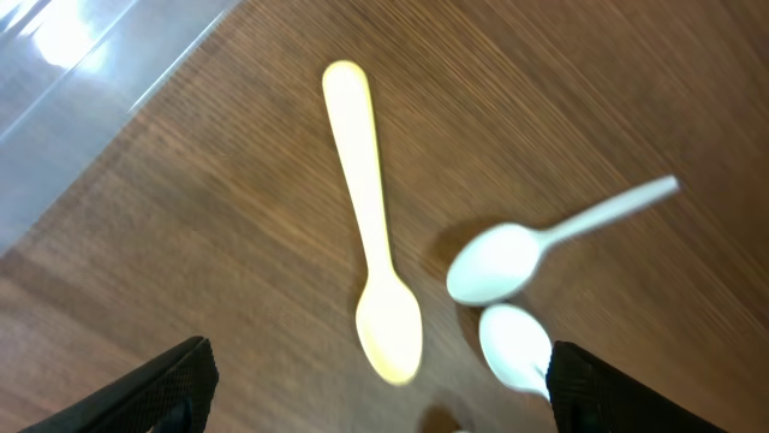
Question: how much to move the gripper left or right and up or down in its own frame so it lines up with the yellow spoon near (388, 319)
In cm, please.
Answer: 0.3 centimeters right and 5.8 centimeters down

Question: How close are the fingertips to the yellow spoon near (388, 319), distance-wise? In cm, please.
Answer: 10.3 centimeters

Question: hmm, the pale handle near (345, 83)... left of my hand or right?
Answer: left

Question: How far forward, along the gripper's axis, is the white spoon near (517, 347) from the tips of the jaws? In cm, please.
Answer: 9.1 centimeters

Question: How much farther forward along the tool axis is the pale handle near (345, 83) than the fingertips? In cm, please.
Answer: 12.5 centimeters

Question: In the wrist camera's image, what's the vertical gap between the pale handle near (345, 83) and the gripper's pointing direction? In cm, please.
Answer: 5.1 centimeters up

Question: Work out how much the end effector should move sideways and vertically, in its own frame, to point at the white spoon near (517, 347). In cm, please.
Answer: 7.3 centimeters right and 8.1 centimeters down

